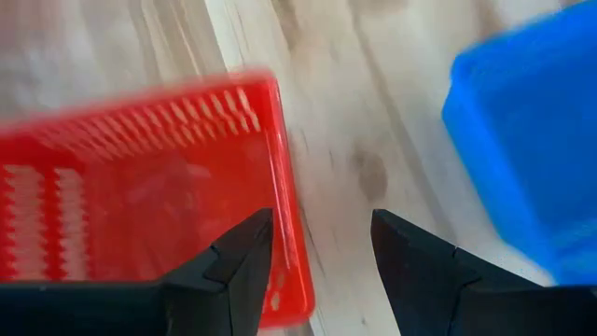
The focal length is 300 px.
(1) Estimate how much forward motion is left before the fingertips draw level with the loose red basket near <140, 197>.
A) 8.7 cm B) 17.4 cm
Solution: A
(2) Would you need to slide right to line up with the loose red basket near <140, 197>?
A) Yes B) No
Solution: B
